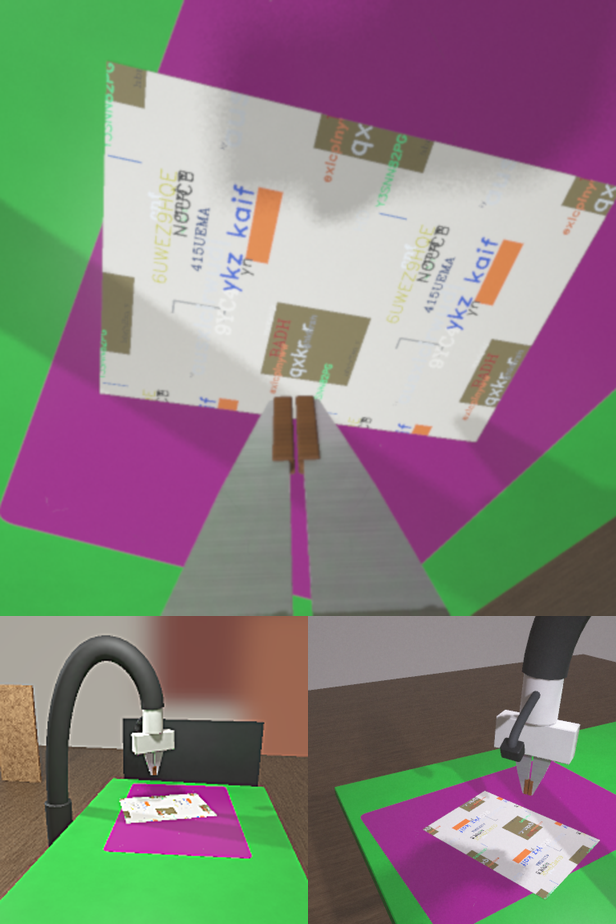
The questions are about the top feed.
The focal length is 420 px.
depth of the surface at (577, 406)
No need to be exact. Answer in a sentence.
=> The range from the camera to the surface at (577, 406) is 13 inches.
Compute the depth of the surface at (606, 577) in camera coordinates. No need to be exact. Answer in a sentence.
=> The camera's distance to the surface at (606, 577) comes out to 83 inches.
Guess how far the surface at (69, 25) is from the lens. No need to be exact. Answer in a sentence.
=> The range from the camera to the surface at (69, 25) is 8 inches.
